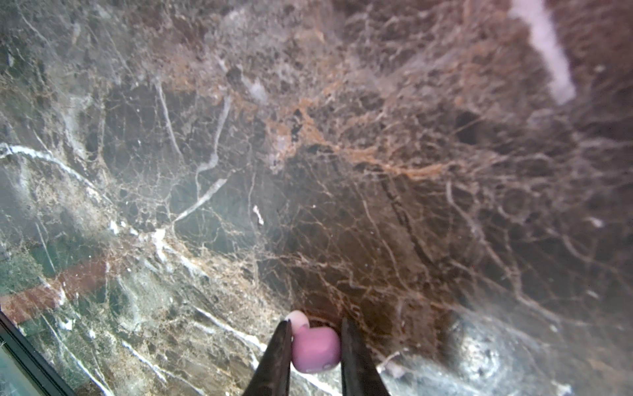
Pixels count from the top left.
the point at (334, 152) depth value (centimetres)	8.6
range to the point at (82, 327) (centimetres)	18.8
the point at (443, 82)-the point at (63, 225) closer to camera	point at (443, 82)
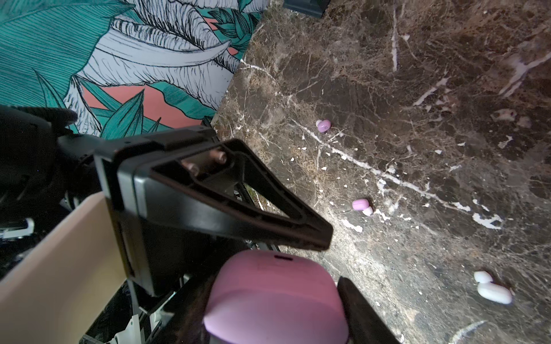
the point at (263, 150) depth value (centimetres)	42.4
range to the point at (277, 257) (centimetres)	8.5
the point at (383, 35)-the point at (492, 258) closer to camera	point at (492, 258)
